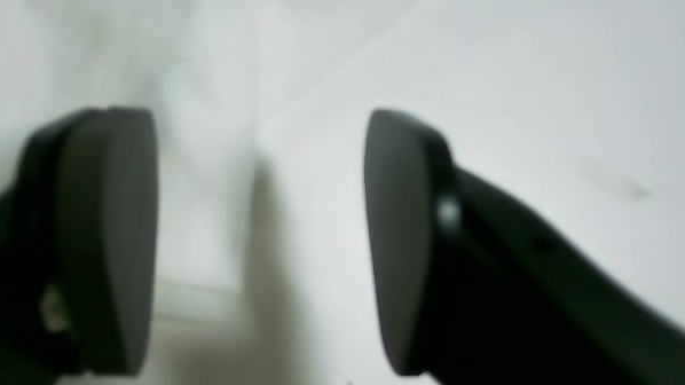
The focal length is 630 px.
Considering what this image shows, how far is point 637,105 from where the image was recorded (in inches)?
7.80

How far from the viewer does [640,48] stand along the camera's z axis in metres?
0.200

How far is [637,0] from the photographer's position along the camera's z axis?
0.660 ft

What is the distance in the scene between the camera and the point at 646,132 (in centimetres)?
19.8

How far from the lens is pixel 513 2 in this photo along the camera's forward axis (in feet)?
0.648
